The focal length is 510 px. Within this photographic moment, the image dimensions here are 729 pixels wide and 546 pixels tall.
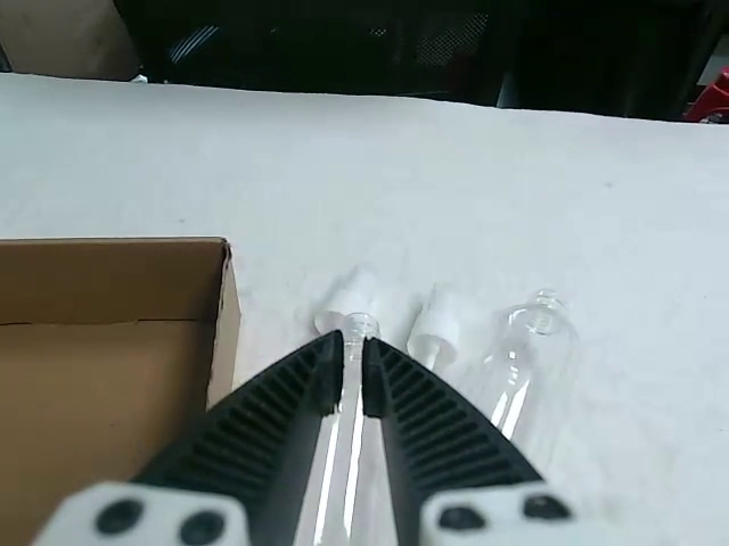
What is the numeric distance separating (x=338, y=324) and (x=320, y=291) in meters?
0.039

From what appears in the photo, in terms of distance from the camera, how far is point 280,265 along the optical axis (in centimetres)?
32.3

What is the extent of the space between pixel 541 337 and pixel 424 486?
22.5cm

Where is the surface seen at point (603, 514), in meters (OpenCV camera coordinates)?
(0.099, 0.104, 0.222)

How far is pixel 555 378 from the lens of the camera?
272mm

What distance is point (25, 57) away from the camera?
1.210m

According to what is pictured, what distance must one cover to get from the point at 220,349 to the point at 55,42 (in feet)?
4.709

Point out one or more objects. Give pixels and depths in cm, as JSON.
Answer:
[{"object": "open-necked bottle", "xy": [362, 328], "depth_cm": 26.8}]

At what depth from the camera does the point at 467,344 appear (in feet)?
0.935

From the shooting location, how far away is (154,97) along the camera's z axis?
476 millimetres

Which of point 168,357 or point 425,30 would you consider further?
point 425,30

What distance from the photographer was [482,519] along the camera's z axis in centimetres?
7.5

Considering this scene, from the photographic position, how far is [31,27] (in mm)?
1207

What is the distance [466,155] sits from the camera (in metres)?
0.428

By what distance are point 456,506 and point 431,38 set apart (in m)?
0.643

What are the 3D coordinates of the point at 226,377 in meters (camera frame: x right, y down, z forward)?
(-0.068, 0.048, 0.238)

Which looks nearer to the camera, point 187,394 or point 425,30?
point 187,394

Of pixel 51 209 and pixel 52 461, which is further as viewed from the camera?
pixel 51 209
